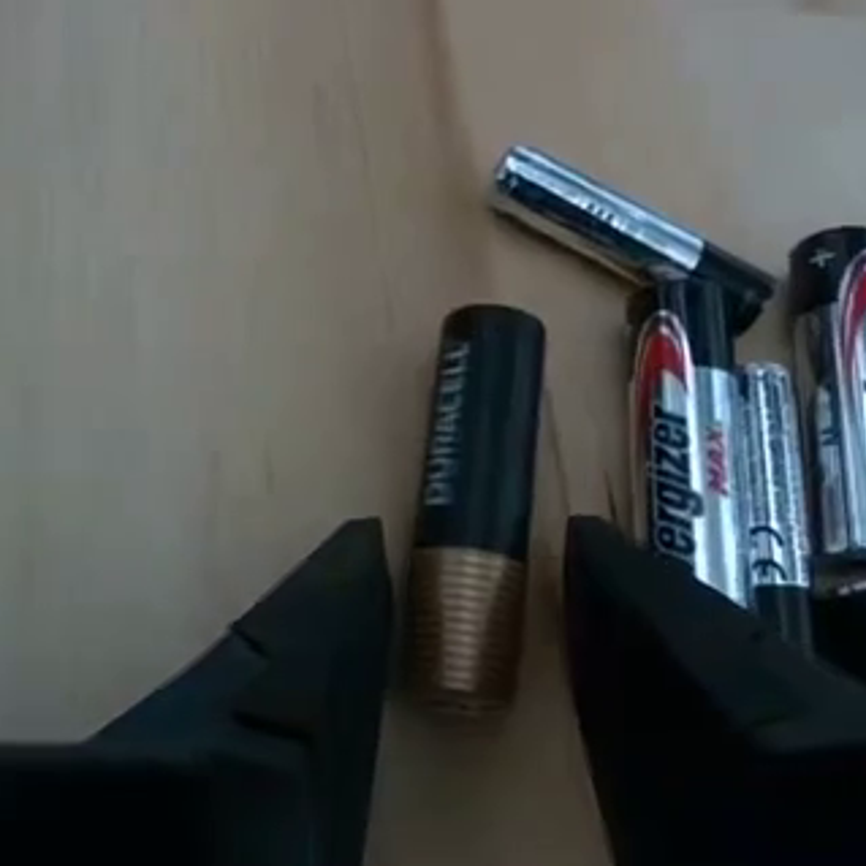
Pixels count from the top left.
The longest side of the black-and-copper Duracell battery at pixel [481, 446] is approximately 0.05 m.
